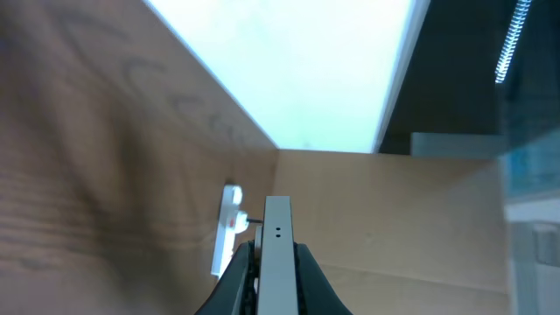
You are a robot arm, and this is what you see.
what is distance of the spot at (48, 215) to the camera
28.7 cm

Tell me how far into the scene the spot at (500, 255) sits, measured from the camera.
85.8 cm

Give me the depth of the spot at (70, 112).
30.2 cm

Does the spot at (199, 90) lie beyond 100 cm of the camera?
no

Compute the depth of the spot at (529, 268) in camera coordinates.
267.2 cm

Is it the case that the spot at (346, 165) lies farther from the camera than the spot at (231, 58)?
yes

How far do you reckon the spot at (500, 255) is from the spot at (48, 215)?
109.5 cm

